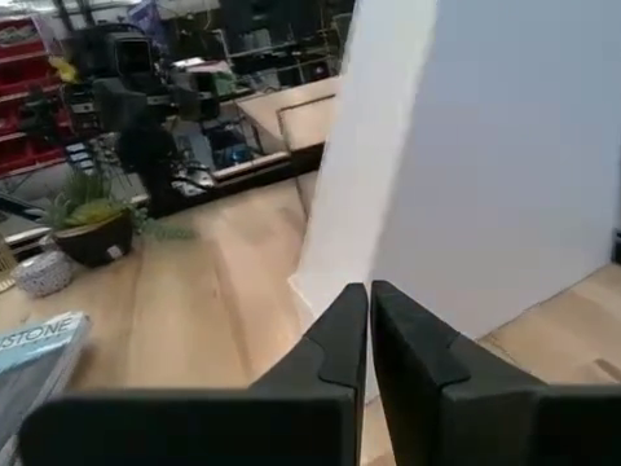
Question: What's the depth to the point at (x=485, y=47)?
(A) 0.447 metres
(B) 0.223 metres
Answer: (B) 0.223 metres

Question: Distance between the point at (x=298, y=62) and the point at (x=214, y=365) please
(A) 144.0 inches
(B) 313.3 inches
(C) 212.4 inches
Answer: (A) 144.0 inches

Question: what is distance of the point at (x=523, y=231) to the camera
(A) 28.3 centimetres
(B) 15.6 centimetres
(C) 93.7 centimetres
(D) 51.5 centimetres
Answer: (A) 28.3 centimetres

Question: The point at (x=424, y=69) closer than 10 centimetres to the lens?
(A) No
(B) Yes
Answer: (A) No

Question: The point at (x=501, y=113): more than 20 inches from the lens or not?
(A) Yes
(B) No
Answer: (B) No

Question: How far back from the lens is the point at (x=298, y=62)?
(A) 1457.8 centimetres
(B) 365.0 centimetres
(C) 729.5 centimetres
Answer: (B) 365.0 centimetres

